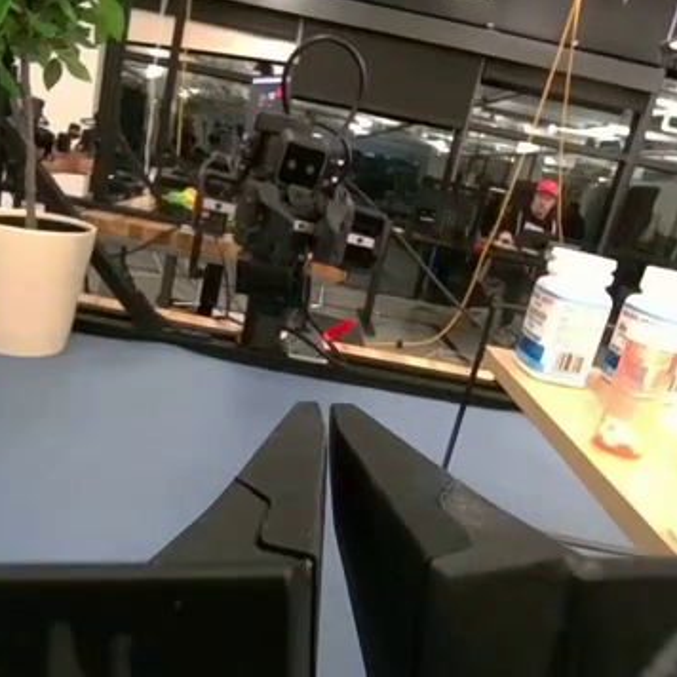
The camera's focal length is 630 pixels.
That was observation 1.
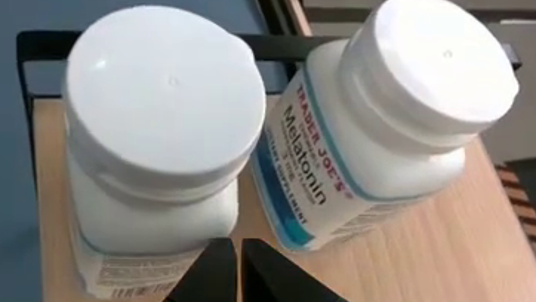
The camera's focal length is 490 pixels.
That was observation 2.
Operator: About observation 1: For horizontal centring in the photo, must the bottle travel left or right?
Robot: left
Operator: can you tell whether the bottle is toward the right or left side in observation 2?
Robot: right
